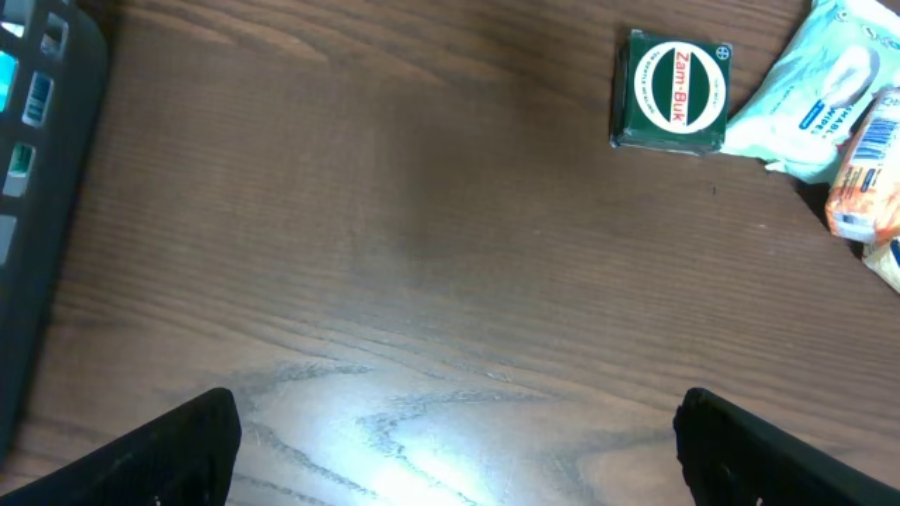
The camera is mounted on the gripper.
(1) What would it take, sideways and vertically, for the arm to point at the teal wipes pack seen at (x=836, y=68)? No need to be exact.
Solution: Right 22 cm, up 5 cm.
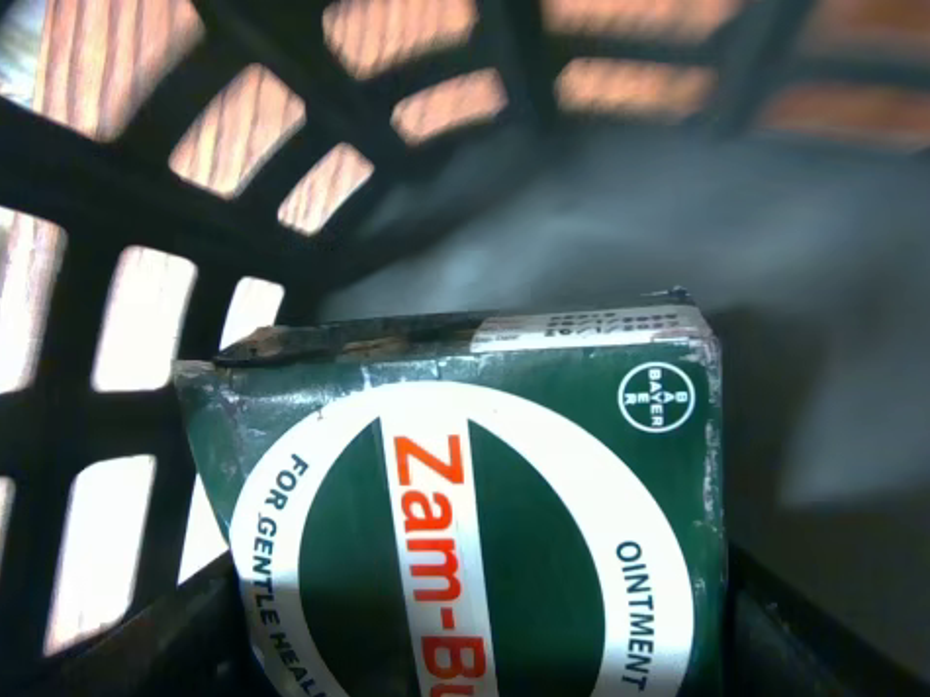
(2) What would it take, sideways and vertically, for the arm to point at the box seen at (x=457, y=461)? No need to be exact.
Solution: Left 0 cm, up 3 cm.
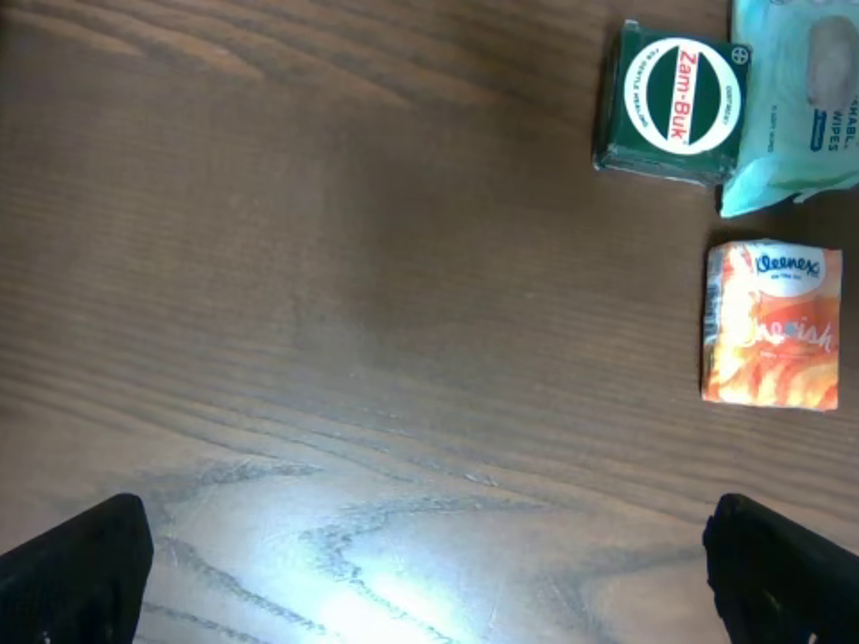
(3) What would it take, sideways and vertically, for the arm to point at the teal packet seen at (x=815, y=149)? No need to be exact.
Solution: Right 18 cm, up 3 cm.
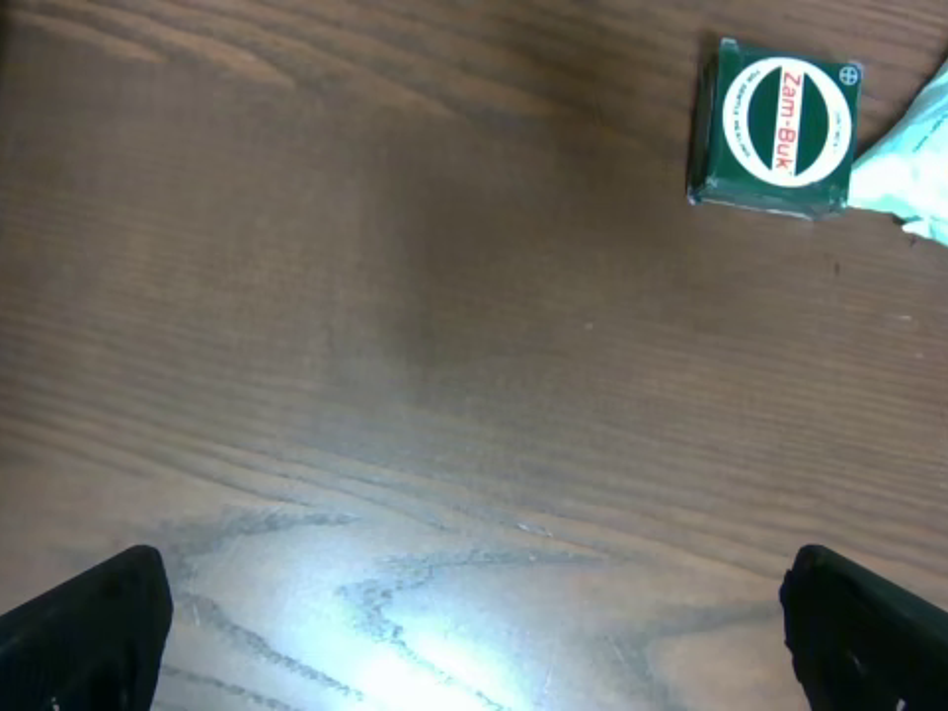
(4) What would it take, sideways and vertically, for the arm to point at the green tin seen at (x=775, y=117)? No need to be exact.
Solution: Right 13 cm, up 5 cm.
